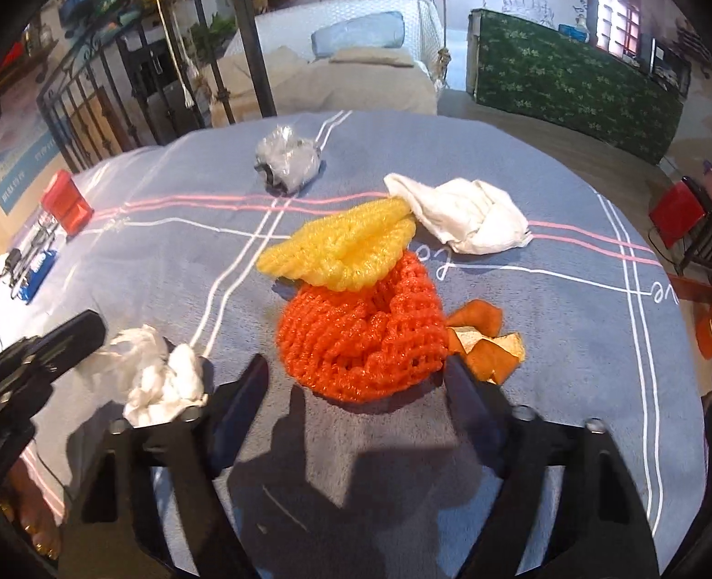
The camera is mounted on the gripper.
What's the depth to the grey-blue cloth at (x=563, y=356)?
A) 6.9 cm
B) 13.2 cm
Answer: B)
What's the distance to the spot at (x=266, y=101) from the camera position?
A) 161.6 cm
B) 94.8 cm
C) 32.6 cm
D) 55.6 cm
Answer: D)
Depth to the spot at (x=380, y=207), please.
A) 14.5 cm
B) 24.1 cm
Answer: A)
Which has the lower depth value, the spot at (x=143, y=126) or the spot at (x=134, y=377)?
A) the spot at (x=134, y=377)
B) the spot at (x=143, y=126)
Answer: A)
